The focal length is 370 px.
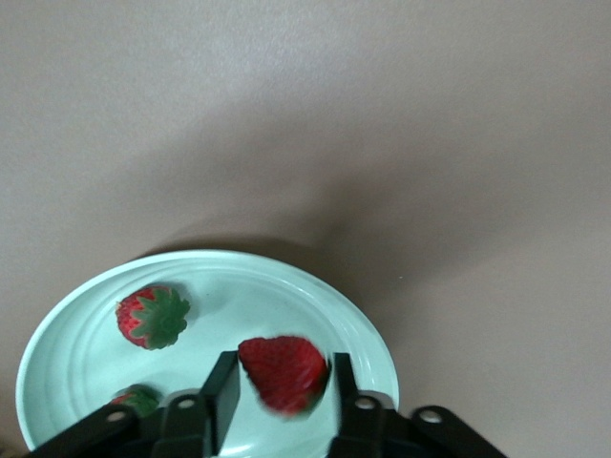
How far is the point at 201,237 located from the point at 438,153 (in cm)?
12.6

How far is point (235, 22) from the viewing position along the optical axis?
15.6 centimetres

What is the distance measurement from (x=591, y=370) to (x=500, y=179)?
15.2 cm

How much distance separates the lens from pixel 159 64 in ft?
0.525

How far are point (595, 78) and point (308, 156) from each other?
0.141m

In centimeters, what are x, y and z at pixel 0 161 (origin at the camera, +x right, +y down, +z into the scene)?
(-14.2, -3.3, 16.9)

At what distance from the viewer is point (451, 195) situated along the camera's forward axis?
19.0 cm

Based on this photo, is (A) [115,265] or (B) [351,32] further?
(A) [115,265]

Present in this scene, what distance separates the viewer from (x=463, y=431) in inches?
3.98

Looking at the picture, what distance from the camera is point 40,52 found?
0.509ft

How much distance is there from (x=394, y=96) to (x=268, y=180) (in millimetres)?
71

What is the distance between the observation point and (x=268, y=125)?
172mm

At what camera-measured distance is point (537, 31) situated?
0.166 metres

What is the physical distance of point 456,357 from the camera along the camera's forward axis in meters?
0.227

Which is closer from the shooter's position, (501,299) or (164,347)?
(164,347)

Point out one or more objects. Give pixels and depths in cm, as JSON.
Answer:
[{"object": "plate", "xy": [77, 363], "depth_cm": 19.8}, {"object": "red strawberry", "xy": [282, 373], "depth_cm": 13.8}]

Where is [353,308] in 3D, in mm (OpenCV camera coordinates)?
(22, 37, 183)

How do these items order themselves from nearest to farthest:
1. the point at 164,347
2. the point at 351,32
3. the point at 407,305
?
the point at 351,32 → the point at 164,347 → the point at 407,305
